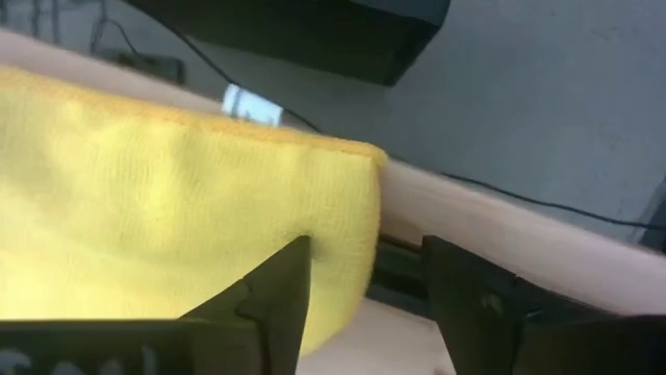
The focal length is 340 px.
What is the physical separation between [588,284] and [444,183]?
6.6cm

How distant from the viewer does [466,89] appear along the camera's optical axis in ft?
2.616

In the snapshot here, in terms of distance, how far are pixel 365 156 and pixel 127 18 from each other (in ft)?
3.063

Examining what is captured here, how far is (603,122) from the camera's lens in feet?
2.586

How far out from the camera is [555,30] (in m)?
0.770

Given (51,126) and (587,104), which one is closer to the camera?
(51,126)

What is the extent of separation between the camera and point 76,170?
0.379ft

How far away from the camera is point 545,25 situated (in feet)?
2.527

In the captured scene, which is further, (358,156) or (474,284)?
(358,156)

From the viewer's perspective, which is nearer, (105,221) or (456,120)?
(105,221)

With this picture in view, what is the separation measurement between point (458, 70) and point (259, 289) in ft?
2.764

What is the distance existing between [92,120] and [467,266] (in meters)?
0.124

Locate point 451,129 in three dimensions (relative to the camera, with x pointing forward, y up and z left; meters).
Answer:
(0.811, 0.143, -0.282)

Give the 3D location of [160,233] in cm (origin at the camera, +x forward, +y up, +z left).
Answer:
(11.8, -1.6, 6.1)

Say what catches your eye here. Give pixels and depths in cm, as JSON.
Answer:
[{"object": "yellow towel", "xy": [156, 208], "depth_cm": 11.6}]

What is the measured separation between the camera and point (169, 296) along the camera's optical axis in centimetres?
13.5

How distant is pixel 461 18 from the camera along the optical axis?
778 mm

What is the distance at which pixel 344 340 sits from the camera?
14.2 centimetres
